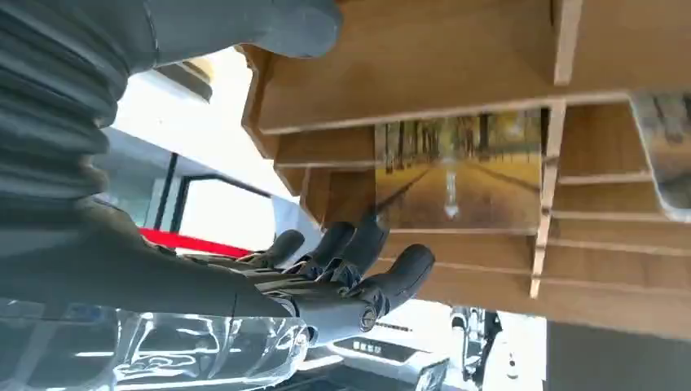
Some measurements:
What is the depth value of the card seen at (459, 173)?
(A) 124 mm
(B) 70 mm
(A) 124 mm
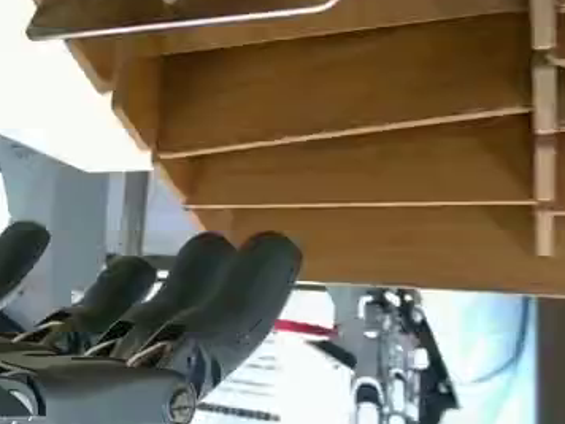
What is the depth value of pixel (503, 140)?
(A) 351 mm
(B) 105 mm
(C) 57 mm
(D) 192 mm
(D) 192 mm
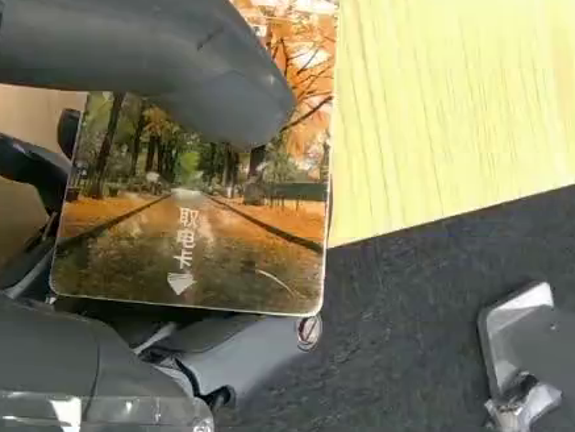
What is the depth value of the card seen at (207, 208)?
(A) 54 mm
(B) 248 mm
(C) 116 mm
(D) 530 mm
(C) 116 mm
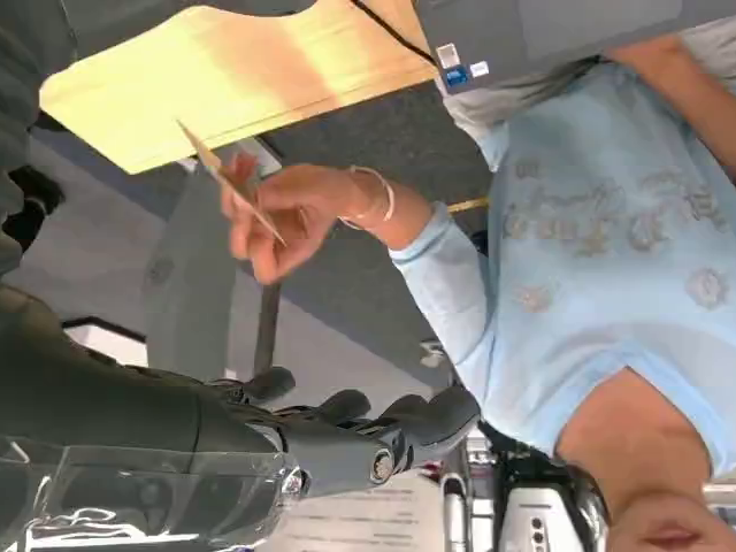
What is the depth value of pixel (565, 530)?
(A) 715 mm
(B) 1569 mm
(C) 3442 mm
(B) 1569 mm
